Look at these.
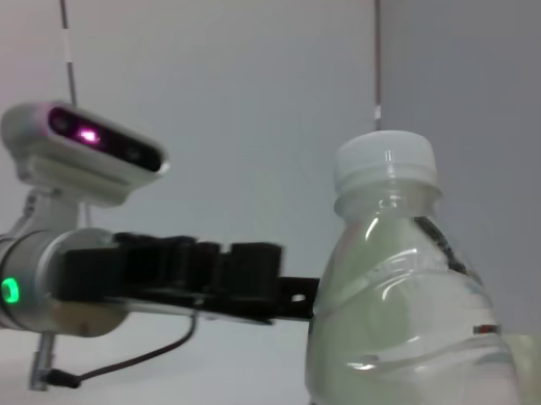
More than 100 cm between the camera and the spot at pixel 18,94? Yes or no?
no
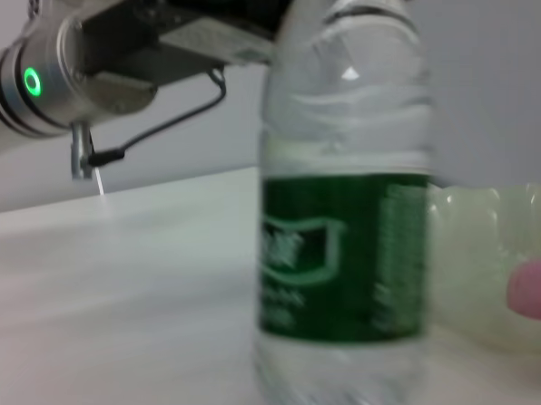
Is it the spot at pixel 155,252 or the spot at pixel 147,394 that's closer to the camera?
the spot at pixel 147,394
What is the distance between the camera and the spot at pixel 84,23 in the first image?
~74.0 cm
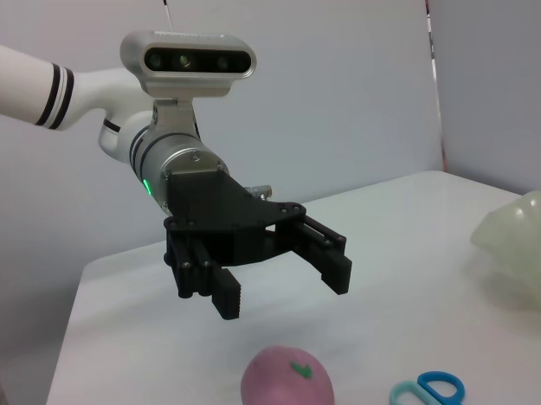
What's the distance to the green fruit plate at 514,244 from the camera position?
~49.8 cm
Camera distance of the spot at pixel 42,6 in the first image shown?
~72.3 cm
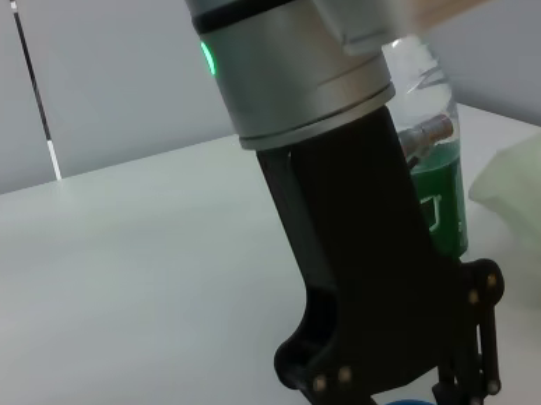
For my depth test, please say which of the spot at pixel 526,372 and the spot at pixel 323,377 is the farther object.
the spot at pixel 526,372
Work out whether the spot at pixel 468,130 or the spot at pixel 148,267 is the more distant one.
the spot at pixel 468,130
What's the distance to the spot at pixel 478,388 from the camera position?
~31.9 cm
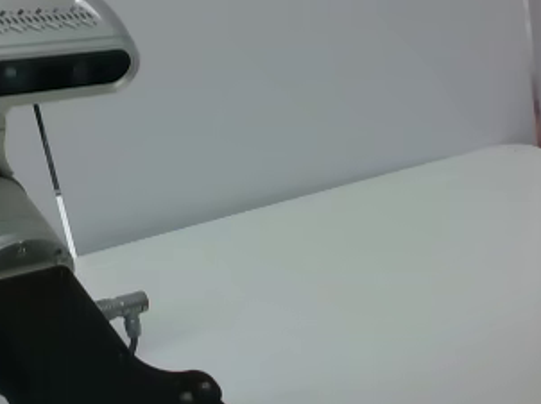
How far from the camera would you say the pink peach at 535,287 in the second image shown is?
~36.4 cm
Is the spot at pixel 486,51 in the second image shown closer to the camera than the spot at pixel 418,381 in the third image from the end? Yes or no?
no
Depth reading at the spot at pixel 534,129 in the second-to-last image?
~71.8 cm
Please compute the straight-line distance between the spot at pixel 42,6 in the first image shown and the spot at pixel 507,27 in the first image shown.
~49.9 cm
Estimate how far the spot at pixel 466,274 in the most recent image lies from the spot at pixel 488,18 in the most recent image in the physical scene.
~29.7 cm
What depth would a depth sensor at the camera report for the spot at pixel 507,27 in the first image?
~61.1 cm
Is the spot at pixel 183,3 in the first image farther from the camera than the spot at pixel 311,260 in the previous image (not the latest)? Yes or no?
yes
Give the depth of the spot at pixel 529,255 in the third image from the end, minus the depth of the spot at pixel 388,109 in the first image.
-34.3 cm
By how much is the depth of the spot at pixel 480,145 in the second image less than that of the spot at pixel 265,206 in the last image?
28.1 cm
